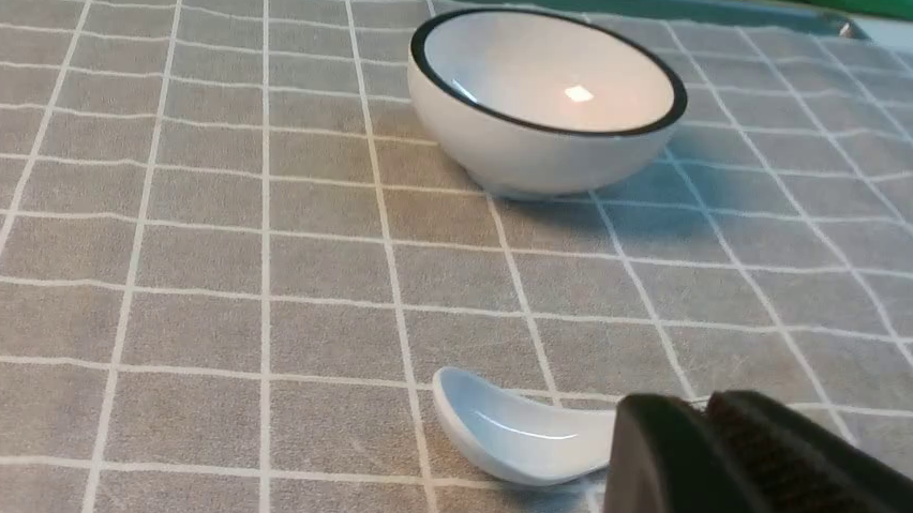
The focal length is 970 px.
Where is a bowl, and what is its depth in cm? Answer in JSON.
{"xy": [550, 103], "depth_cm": 43.3}
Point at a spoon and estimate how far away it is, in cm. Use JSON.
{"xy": [530, 442], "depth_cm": 28.7}
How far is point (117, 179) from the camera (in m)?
0.386
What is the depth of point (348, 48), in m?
0.510
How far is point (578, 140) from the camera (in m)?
0.354
